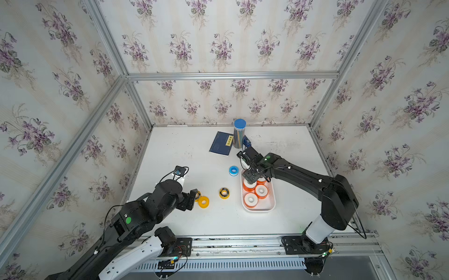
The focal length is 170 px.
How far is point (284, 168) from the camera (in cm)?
56.4
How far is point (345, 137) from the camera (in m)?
0.98
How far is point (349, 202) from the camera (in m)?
0.48
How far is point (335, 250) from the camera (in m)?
0.72
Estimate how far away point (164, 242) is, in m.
0.63
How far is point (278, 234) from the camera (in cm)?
78.6
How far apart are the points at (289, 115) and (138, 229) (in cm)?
113.7
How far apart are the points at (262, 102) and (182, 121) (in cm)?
58.7
